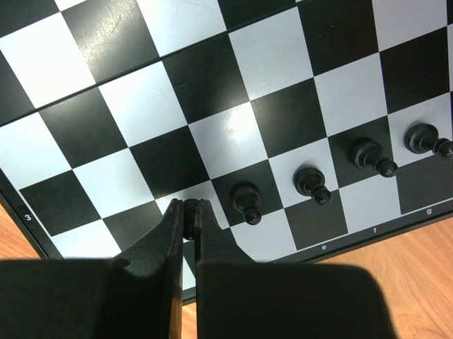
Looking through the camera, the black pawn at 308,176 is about 15 centimeters away.
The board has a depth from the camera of 14 centimeters.
